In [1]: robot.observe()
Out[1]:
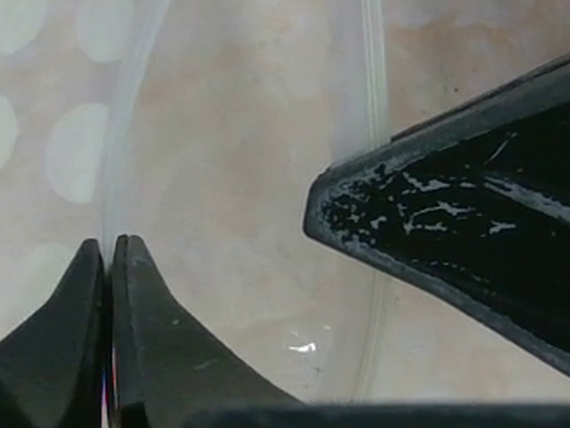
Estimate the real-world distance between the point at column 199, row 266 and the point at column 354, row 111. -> Straight-line distance, the point at column 199, row 266 to the point at column 354, row 111: 9.2 centimeters.
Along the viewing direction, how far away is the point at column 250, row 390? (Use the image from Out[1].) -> Looking through the camera, the point at column 250, row 390 is about 8.4 centimeters away.
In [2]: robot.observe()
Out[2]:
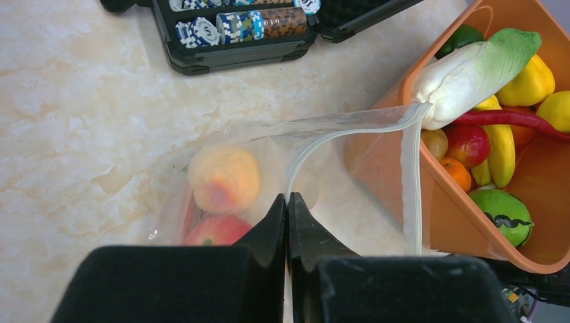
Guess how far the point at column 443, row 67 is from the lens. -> By my estimate, the point at column 443, row 67 is 32.8 centimeters from the camera.
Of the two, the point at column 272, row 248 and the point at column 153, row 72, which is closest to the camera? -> In this photo, of the point at column 272, row 248 and the point at column 153, row 72, the one closer to the camera is the point at column 272, row 248.
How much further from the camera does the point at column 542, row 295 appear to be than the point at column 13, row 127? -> Relative to the point at column 13, row 127, the point at column 542, row 295 is further back by 8.6 centimeters.
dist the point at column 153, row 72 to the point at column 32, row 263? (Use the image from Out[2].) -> The direct distance between the point at column 153, row 72 and the point at column 32, row 263 works out to 25.1 centimeters.
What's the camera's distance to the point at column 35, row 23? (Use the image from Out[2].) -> The point at column 35, row 23 has a depth from the camera of 34.8 centimeters.
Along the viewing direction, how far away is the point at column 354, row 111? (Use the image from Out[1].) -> Looking through the camera, the point at column 354, row 111 is about 32.6 centimeters away.
